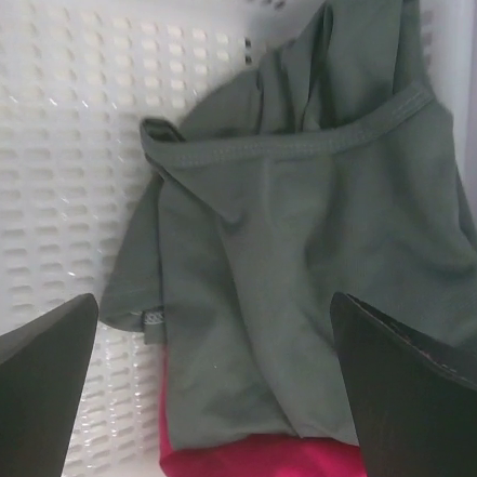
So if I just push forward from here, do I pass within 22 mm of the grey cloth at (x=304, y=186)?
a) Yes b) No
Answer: b) No
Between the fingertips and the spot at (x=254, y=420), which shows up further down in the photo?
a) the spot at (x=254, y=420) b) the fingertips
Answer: a) the spot at (x=254, y=420)
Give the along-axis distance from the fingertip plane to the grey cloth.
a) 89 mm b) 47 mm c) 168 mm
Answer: a) 89 mm
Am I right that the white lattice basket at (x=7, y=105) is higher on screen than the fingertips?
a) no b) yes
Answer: b) yes
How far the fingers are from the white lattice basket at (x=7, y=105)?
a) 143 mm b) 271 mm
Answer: a) 143 mm
